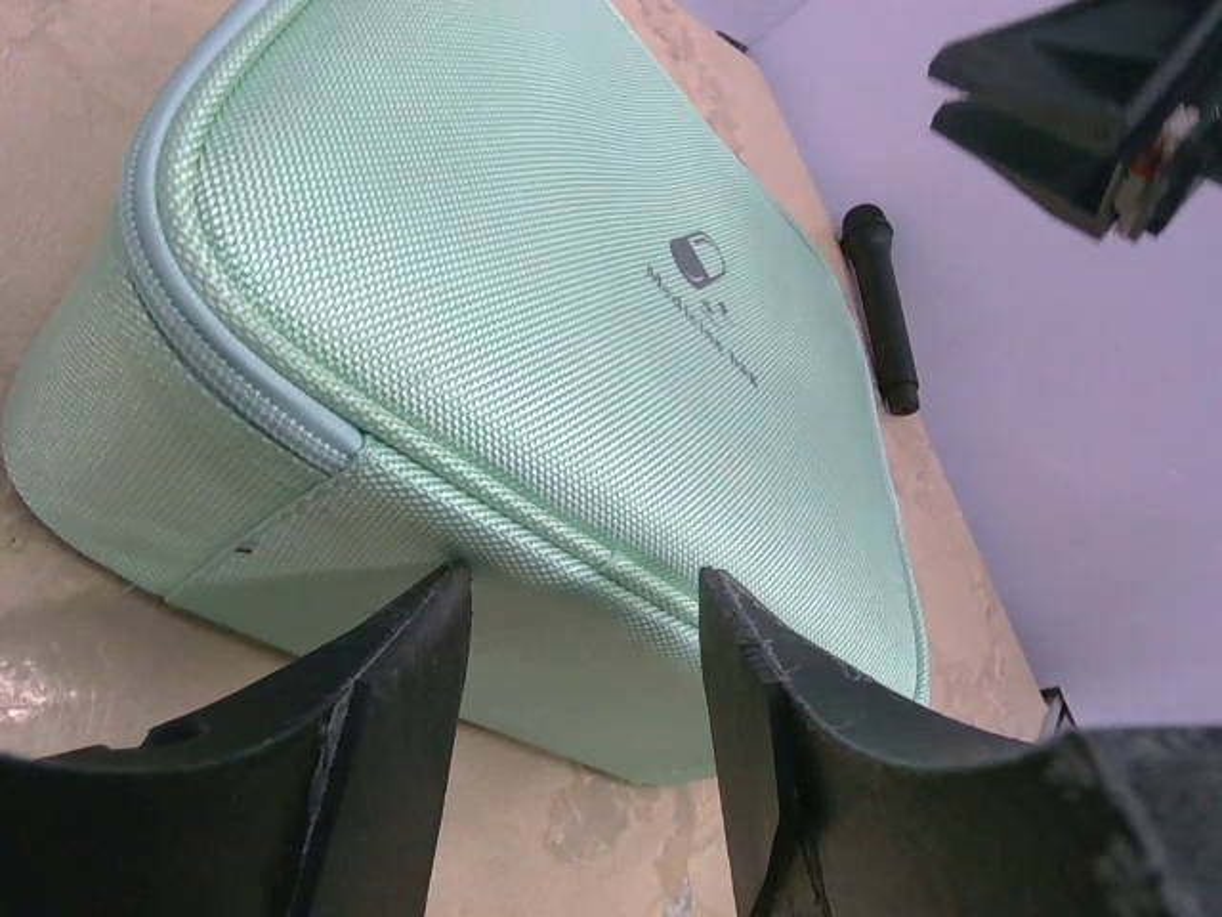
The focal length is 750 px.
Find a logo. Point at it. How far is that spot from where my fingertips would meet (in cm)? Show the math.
Where the fingertips would meet: at (582, 587), depth ≈ 14.8 cm
Logo: at (697, 256), depth ≈ 24.0 cm
Ahead = object depth - fingertip depth = 24.0 - 14.8 = 9.2 cm
Right of the fingertips ≈ 3.2 cm
Down from the fingertips ≈ -9.1 cm
Total distance = sqrt(ahead^2 + right^2 + down^2) = sqrt(9.2^2 + 3.2^2 + (-9.1)^2) = 13.3 cm
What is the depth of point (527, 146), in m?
0.188
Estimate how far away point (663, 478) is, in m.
0.171
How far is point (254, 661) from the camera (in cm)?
18.2
